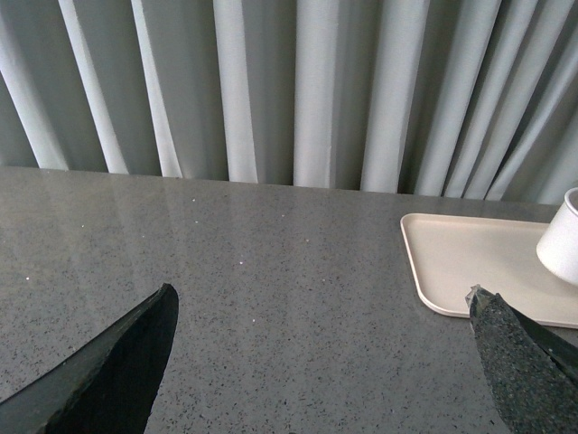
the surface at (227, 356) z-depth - 0.365 meters
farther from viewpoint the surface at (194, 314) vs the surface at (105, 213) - the surface at (105, 213)
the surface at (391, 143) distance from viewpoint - 0.638 meters
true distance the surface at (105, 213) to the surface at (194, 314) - 0.303 meters
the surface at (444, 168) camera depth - 0.651 meters
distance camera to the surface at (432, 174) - 0.662 meters
